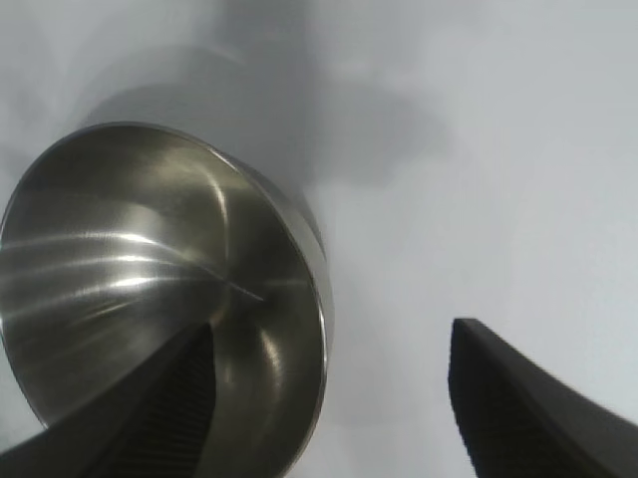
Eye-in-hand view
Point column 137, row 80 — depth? ~0.344 metres
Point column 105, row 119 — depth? ~0.354 metres
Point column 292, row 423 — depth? ~0.280 metres
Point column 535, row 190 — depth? ~0.279 metres
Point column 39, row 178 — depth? ~0.274 metres
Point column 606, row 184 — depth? ~0.269 metres
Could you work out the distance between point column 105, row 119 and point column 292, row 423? ~0.237 metres
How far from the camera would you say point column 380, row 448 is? ~0.317 metres
